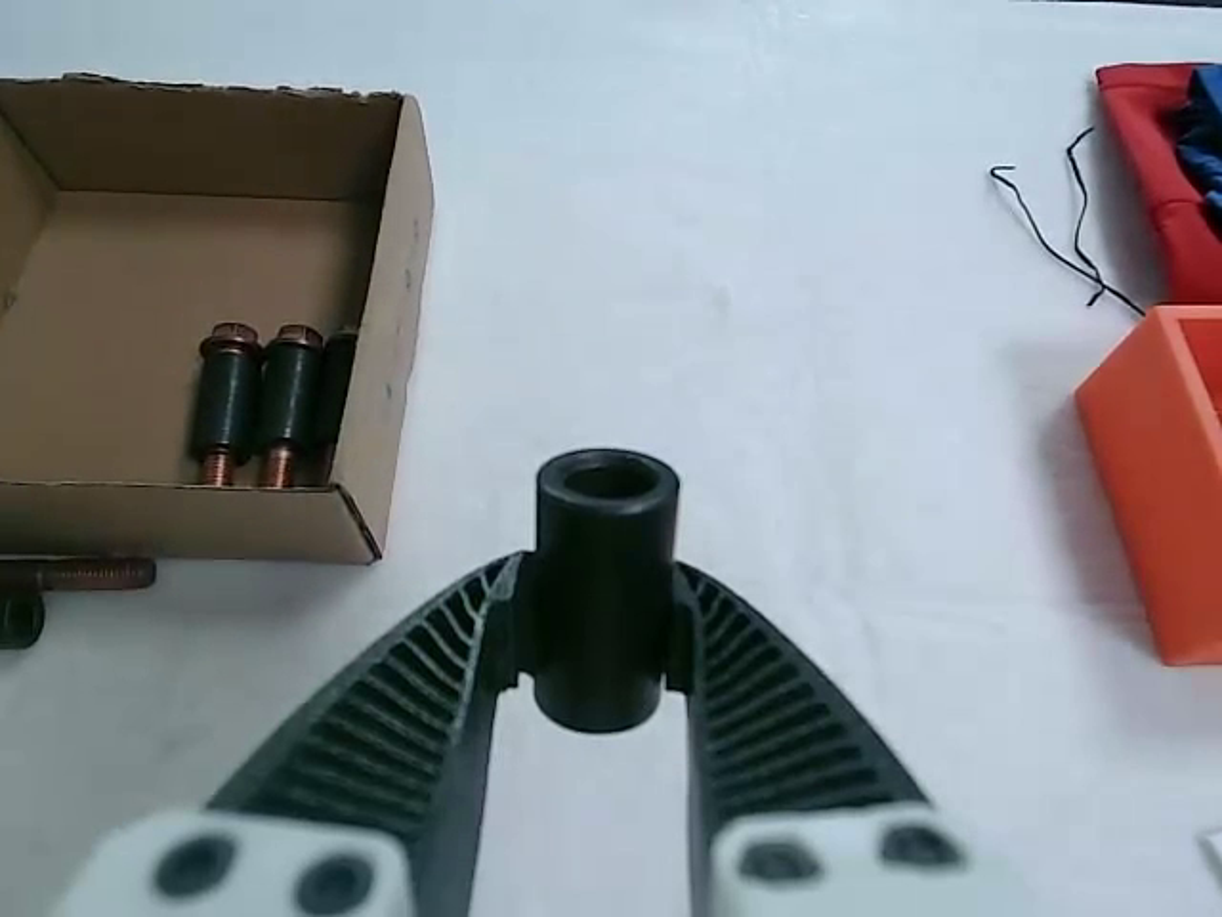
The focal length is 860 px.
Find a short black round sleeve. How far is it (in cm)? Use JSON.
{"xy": [606, 575], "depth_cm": 12.2}
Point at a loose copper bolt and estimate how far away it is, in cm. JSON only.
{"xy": [77, 570], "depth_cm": 25.7}
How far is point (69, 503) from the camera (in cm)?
23.5
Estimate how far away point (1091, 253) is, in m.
0.360
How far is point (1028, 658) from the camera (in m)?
0.269
